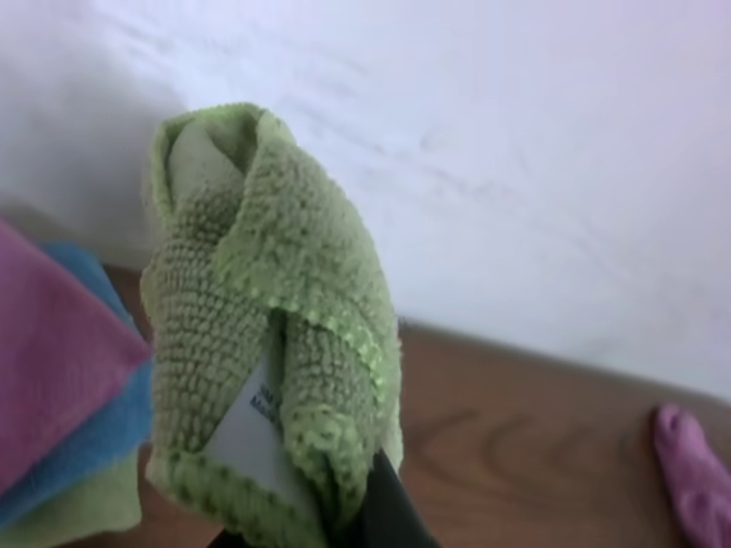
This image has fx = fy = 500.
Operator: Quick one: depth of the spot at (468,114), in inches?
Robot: The camera is 12.0 in from the spot at (468,114).
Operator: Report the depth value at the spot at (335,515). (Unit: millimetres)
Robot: Somewhere near 68 mm.
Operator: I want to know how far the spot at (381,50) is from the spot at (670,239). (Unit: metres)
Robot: Around 0.332 m.
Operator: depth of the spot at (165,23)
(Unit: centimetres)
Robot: Estimated at 23.2 cm.
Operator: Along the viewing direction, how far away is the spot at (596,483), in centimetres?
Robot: 55.5 cm from the camera.
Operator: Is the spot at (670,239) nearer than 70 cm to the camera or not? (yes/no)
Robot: Yes.
